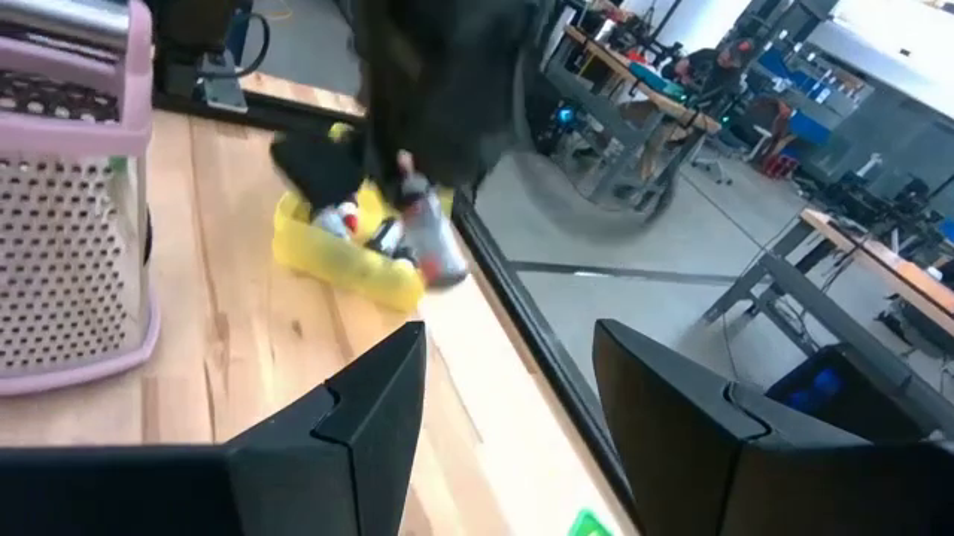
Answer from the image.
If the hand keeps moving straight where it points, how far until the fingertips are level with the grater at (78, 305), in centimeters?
18.4 centimeters.

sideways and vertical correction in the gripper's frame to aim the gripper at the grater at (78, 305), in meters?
Left: 0.265 meters and down: 0.079 meters.

